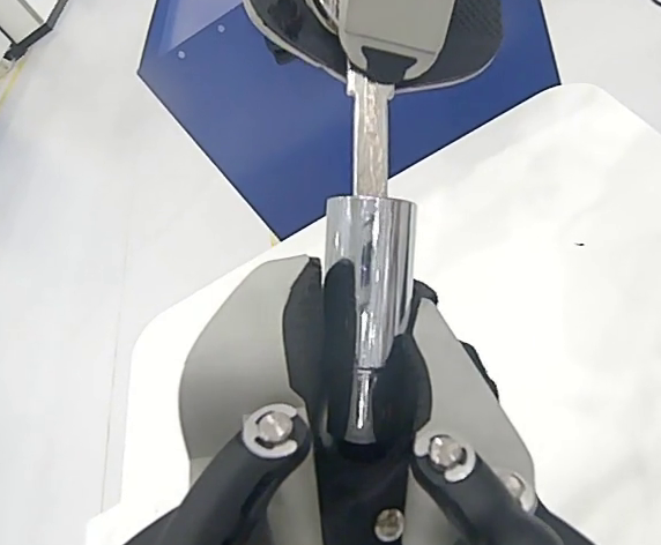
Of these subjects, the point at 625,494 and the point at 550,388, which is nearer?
the point at 625,494

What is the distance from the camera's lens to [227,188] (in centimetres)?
209.7

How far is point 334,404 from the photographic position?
0.109 m

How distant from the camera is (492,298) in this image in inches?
18.04

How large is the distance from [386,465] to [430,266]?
0.424 m

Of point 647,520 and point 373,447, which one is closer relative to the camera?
point 373,447

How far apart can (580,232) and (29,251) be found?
275.9cm

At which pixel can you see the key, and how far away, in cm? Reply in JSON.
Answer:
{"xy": [369, 142], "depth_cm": 12.3}

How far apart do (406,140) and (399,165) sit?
0.032 m

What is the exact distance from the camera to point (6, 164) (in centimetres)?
379.8

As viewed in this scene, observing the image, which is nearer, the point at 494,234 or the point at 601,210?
the point at 601,210

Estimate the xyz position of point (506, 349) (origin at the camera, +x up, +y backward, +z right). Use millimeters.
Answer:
(-60, -422, 137)

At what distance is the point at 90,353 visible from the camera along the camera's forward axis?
187.1 centimetres

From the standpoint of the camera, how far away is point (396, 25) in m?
0.110

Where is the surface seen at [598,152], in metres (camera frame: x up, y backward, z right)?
(0.111, -0.500, 0.246)

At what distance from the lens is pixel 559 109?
56.2 centimetres

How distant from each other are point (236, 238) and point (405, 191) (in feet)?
4.323

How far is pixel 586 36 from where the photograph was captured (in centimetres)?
163.6
